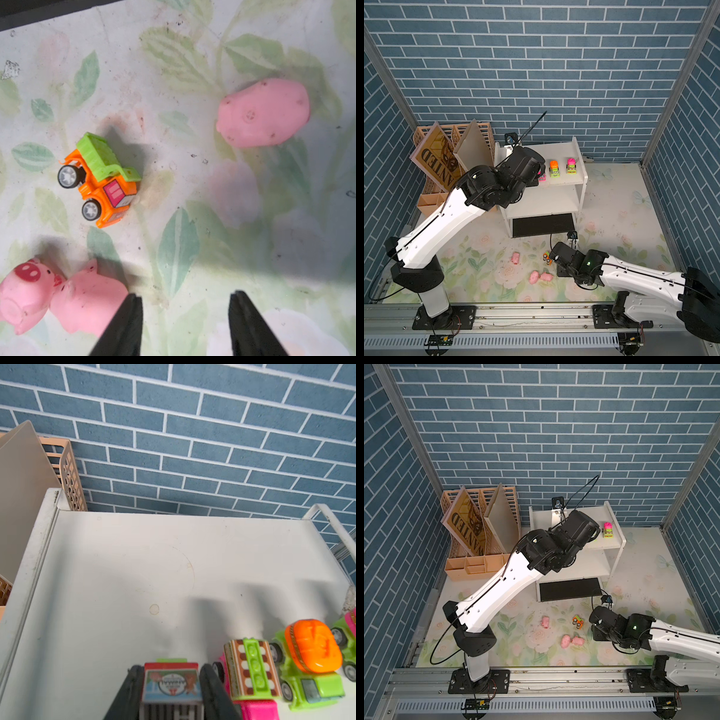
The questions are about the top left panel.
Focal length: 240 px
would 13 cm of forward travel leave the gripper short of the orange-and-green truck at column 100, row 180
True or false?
false

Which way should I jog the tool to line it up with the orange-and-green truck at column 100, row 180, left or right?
left

